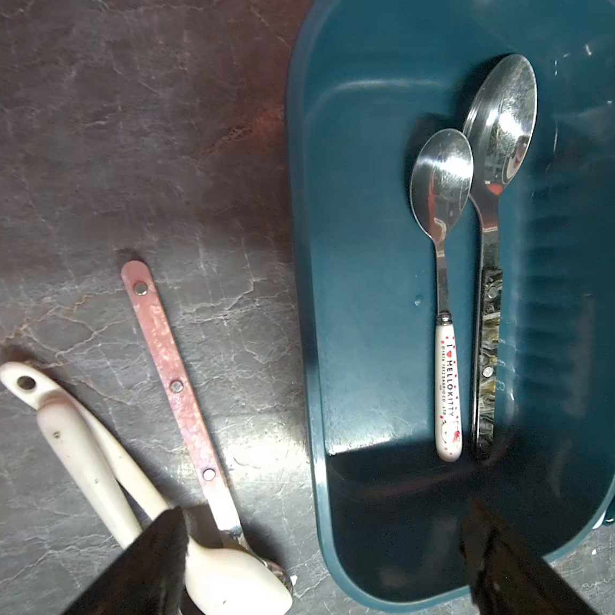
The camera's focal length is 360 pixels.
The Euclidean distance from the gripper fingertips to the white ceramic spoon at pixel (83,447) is 13 cm.
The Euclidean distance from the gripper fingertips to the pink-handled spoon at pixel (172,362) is 11 cm.
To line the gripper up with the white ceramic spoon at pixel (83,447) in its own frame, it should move 11 cm to the left and 3 cm down.
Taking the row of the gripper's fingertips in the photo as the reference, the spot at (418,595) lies below it.
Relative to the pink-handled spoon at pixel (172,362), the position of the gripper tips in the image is lower.
